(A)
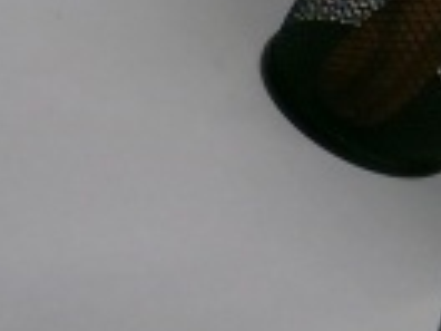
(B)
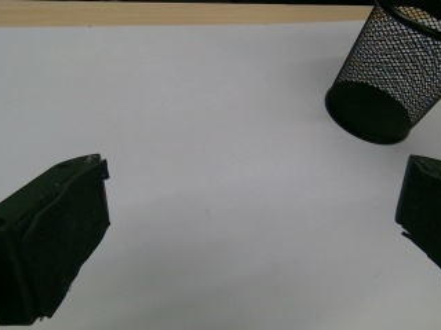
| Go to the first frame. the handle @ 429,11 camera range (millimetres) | 247 |
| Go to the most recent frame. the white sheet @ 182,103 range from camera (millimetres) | 250 |
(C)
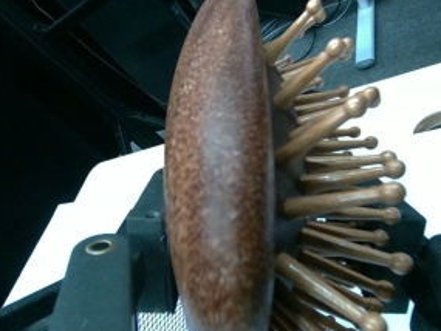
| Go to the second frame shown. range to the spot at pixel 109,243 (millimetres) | 168 |
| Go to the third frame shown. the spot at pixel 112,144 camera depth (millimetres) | 1607 |
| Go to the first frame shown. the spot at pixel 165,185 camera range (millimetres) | 234 |
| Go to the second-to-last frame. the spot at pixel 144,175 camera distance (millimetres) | 200 |
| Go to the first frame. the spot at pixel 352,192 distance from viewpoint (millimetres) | 269 |
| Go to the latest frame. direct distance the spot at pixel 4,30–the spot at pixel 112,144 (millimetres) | 617 |
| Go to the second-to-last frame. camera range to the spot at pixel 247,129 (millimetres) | 243 |
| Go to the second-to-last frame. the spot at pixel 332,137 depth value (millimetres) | 254 |
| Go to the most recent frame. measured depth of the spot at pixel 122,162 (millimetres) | 557 |
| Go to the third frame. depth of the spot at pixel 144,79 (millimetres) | 1577 |
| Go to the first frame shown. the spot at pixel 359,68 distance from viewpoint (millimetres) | 265 |
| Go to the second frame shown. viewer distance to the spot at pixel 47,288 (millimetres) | 66 |
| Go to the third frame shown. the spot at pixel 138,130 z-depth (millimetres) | 1564 |
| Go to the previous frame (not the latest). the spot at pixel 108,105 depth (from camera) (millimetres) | 235 |
